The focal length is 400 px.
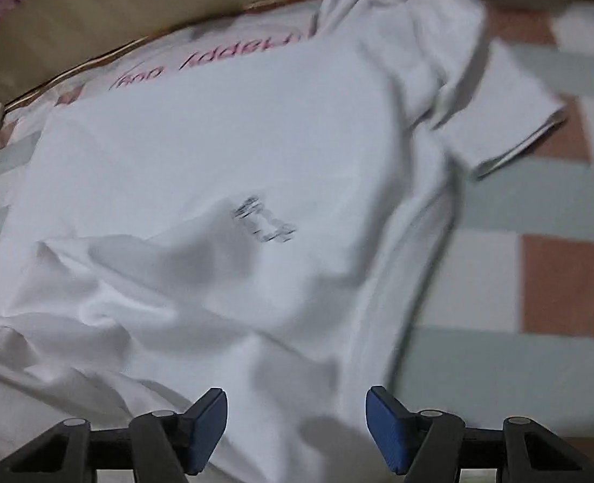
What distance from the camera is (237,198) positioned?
30.8cm

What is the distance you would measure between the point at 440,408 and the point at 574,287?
119 millimetres

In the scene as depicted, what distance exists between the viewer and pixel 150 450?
0.232 ft

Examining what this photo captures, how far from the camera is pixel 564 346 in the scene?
0.20m

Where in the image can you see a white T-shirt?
(214,212)

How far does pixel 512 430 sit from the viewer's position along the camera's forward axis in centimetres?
7.7

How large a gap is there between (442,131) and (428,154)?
28 mm

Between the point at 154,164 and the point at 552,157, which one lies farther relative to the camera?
the point at 154,164

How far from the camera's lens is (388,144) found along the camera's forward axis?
0.939ft

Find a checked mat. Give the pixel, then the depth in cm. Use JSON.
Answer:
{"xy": [565, 277], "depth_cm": 21.7}

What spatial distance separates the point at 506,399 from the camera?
0.20m

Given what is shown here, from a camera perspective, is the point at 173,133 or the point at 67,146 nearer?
the point at 173,133

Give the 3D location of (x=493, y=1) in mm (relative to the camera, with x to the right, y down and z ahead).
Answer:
(203, -263, 333)

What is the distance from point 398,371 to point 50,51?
0.70 m

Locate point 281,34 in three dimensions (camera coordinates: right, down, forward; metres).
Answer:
(-0.017, -0.230, 0.401)

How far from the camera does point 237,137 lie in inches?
13.81

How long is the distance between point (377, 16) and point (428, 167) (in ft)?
0.65

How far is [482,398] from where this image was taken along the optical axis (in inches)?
8.15

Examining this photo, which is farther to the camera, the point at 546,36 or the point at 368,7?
the point at 368,7
